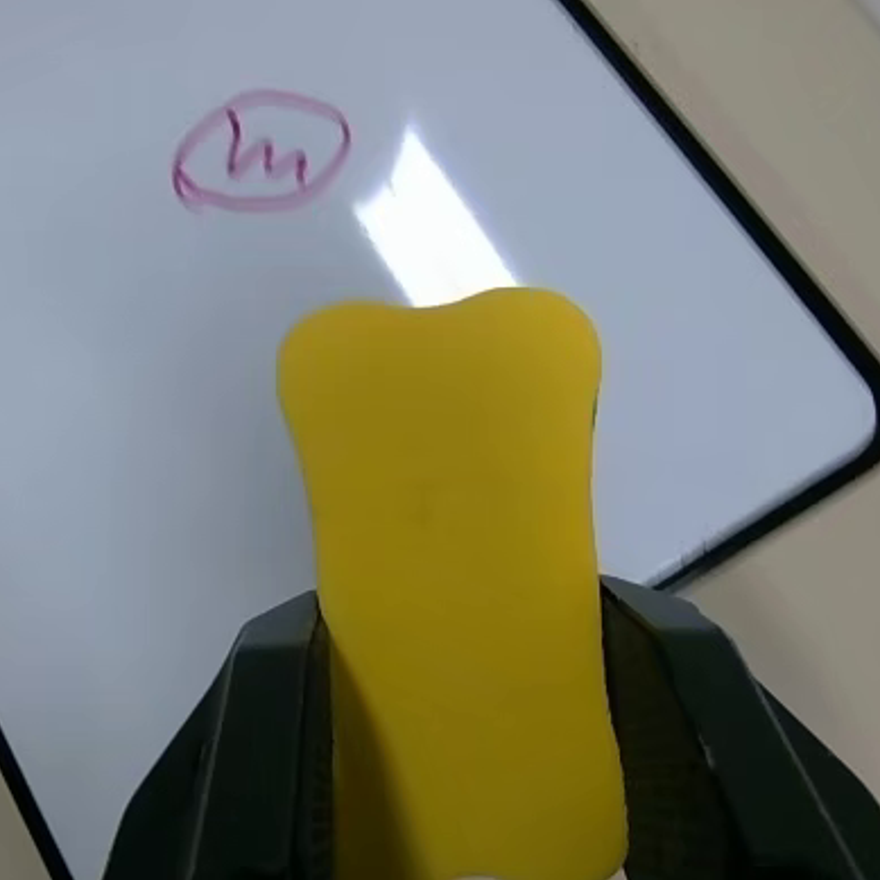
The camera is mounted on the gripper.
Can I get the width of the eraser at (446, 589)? 2.8 cm
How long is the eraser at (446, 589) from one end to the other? 5.9 cm, roughly.
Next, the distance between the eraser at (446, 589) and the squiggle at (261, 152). I get 14.4 cm.
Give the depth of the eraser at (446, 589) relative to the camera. Looks like 9.1 cm.
